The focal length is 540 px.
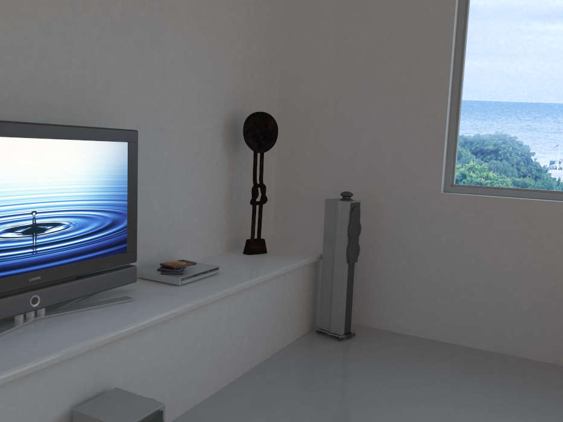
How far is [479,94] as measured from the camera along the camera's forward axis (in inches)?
166

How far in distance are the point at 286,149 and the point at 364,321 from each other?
65.8 inches

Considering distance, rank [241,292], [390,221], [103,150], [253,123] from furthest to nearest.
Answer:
[390,221]
[253,123]
[241,292]
[103,150]

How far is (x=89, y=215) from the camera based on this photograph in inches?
108

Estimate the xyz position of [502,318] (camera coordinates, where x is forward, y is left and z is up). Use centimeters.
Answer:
(414, -169, -83)

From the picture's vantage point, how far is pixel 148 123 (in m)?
3.40

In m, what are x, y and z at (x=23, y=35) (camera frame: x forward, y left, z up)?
(2.58, 1.25, 0.85)

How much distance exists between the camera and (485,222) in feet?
13.6

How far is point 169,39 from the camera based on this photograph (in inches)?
138

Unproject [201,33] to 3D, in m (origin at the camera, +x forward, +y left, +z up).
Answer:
(3.80, 0.57, 1.26)

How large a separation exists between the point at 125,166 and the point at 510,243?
9.38ft

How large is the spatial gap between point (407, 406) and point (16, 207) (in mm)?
2421

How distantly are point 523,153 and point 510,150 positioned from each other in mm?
96

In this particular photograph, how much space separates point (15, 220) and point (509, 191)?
343 cm

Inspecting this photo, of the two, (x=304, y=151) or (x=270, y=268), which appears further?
(x=304, y=151)

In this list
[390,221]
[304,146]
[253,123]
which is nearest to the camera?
[253,123]

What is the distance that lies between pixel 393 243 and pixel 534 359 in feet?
4.44

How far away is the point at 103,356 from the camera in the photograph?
7.92 feet

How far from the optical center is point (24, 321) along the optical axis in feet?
7.98

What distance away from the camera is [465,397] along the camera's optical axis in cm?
337

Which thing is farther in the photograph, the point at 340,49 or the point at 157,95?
the point at 340,49

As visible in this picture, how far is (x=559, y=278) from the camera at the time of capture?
3.94 m

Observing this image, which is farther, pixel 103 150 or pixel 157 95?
pixel 157 95
